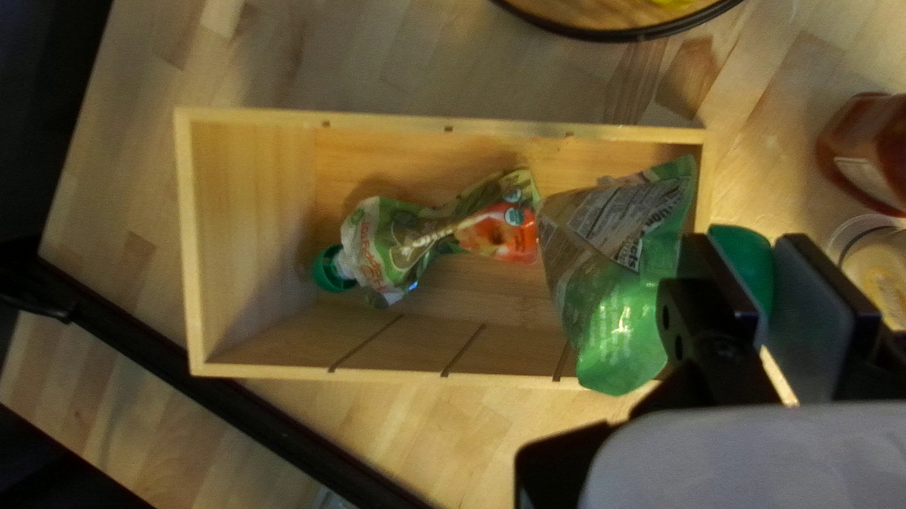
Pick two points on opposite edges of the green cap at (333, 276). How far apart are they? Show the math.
Real size ≈ 3.1 cm
Opposite edges: (323, 251), (340, 291)
Apparent size = √((340 - 323)² + (291 - 251)²) = 43 px
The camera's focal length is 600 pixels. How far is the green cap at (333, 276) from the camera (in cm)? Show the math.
Depth = focal length × real size / apparent size = 600 × 3.1 / 43 = 43.3 cm
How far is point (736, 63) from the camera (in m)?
0.357
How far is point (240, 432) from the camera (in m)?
0.488
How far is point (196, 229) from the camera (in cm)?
31.1
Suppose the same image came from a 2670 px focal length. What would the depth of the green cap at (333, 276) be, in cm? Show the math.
Depth = focal length × real size / apparent size = 2670 × 3.1 / 43 = 192.5 cm
